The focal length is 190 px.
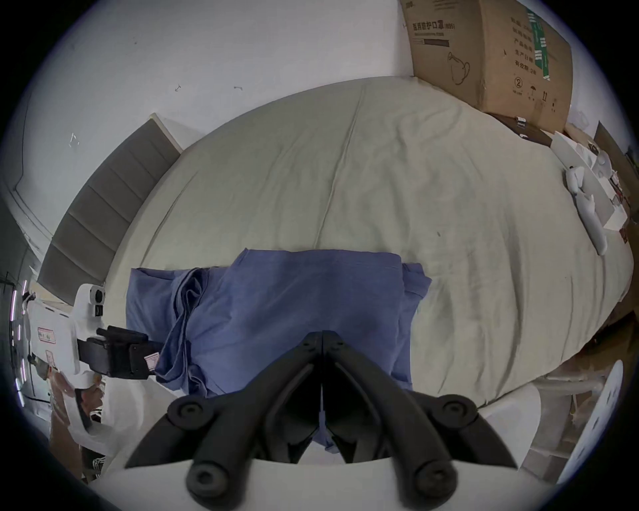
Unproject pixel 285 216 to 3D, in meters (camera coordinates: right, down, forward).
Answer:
(-0.046, -0.054, 0.252)

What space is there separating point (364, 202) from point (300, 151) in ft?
0.668

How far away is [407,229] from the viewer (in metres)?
0.190

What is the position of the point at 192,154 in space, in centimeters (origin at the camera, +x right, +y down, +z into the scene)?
(-62.1, -49.3, 70.0)

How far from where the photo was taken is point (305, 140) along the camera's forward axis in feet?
1.176

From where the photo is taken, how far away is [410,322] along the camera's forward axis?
0.459 ft

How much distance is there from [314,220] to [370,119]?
1.014 feet

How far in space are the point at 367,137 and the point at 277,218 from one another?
9.06 inches

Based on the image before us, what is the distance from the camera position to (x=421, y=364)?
0.411 feet

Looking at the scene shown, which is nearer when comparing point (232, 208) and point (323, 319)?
point (323, 319)

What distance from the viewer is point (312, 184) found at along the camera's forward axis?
0.889 feet

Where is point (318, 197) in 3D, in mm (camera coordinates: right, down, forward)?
(-1, -80, 252)

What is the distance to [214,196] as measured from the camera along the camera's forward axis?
355 millimetres

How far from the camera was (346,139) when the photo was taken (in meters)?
0.318

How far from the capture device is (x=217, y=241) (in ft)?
0.894

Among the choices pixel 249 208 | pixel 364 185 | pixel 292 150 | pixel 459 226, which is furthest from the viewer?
pixel 292 150

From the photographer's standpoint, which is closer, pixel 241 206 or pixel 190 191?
pixel 241 206

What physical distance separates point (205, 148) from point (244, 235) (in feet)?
2.338

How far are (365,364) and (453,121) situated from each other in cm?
49.2

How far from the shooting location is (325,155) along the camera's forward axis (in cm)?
30.4

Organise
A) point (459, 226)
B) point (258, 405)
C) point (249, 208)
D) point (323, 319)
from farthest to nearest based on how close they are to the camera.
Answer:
point (249, 208), point (459, 226), point (323, 319), point (258, 405)

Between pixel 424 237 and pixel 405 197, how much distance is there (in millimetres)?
62
